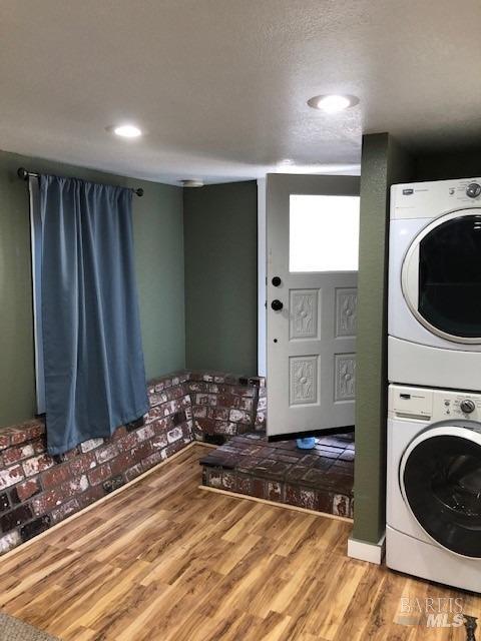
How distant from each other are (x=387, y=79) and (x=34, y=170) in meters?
2.16

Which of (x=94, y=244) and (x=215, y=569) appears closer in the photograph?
(x=215, y=569)

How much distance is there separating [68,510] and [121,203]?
6.57 feet

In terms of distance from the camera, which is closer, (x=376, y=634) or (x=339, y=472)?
(x=376, y=634)

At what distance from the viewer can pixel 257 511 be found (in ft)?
10.5

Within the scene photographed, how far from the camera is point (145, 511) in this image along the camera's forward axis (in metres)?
3.20

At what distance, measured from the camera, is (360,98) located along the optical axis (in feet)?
6.23

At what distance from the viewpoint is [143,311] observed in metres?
4.04

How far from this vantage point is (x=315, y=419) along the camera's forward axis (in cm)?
351

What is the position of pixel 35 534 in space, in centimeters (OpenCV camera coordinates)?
(-114, 119, 289)

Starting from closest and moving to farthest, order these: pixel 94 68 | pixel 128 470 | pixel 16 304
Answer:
pixel 94 68
pixel 16 304
pixel 128 470

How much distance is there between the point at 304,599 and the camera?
234 centimetres

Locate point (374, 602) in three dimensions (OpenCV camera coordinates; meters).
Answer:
(0.60, 1.26, 2.31)

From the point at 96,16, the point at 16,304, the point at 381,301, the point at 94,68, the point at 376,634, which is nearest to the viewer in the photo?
the point at 96,16

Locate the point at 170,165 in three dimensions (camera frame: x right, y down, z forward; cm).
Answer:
(-44, -99, 329)

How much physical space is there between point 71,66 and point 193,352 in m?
3.12

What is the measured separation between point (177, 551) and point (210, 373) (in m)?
1.77

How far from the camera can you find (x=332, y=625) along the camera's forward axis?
216 cm

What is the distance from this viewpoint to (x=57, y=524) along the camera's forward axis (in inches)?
119

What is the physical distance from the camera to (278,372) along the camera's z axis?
3379 mm

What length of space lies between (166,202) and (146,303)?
85 cm

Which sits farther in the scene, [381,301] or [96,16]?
[381,301]

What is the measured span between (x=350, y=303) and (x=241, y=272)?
1.05m
